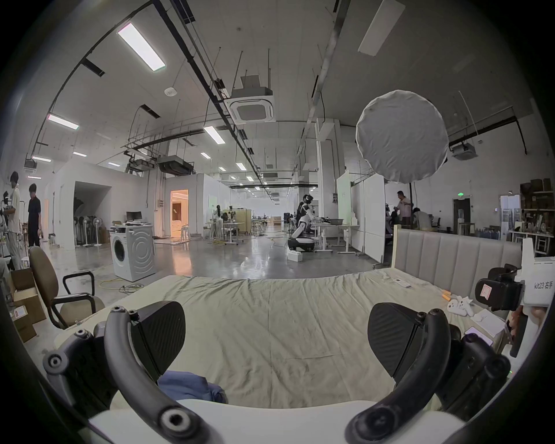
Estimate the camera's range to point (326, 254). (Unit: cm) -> 391.8
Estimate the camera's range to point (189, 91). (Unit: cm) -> 373.3
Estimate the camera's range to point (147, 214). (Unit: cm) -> 590.5
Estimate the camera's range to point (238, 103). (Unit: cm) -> 274.0
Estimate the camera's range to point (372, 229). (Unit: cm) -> 311.2
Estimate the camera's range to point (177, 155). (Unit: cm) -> 629.9
